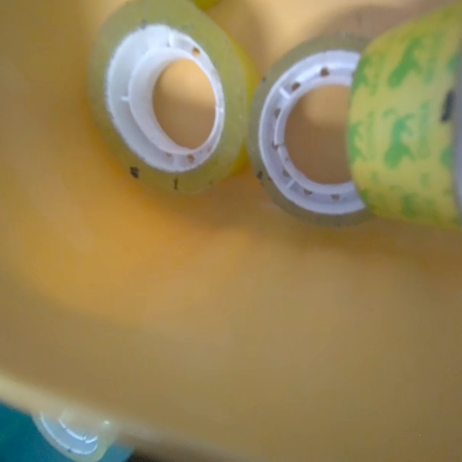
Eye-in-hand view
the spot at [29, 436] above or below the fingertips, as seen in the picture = below
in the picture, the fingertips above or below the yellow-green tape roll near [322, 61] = below
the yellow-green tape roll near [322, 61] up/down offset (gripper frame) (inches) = up 3.7
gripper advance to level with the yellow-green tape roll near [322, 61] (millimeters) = 16
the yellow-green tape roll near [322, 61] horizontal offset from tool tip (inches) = right 0.5
